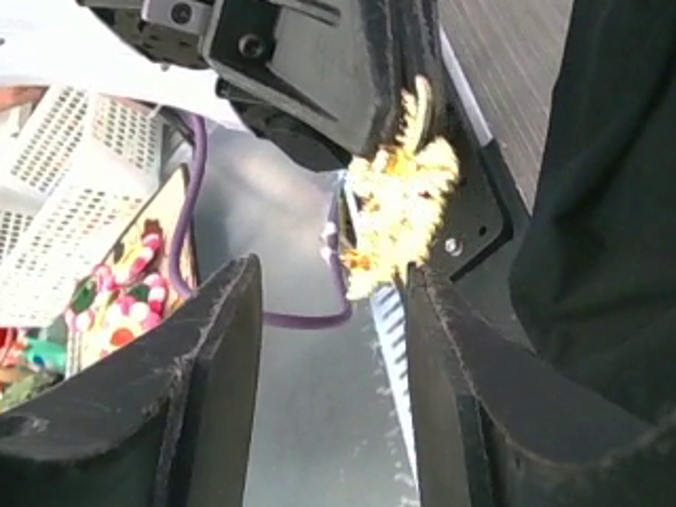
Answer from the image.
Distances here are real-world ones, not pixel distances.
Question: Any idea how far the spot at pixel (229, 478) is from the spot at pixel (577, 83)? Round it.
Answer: 39 centimeters

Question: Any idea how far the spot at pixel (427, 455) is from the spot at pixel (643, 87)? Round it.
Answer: 35 centimeters

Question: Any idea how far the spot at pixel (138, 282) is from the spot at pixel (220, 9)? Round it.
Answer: 59 centimeters

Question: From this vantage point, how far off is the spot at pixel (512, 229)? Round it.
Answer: 47 centimeters

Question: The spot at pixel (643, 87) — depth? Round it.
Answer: 40 centimeters

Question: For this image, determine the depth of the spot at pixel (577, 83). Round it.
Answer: 45 centimeters

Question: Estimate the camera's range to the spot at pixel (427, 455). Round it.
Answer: 10 centimeters

